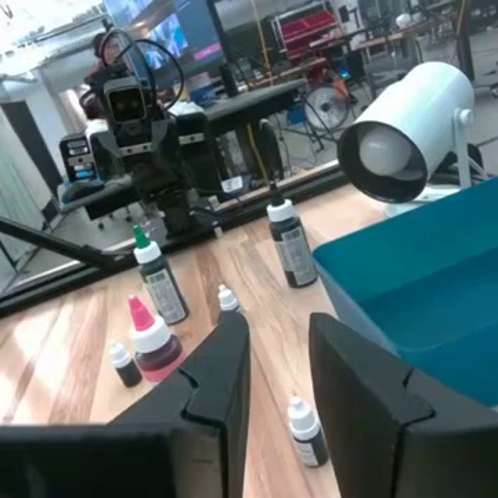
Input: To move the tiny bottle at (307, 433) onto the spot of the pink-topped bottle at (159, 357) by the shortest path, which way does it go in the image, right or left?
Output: Left
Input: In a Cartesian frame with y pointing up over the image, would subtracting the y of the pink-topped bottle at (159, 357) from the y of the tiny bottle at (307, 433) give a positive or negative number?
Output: Negative
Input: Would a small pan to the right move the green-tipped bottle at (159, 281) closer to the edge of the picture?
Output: Yes
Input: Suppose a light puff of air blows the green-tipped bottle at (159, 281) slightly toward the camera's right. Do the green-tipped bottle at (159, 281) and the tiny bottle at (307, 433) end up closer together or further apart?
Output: Closer together
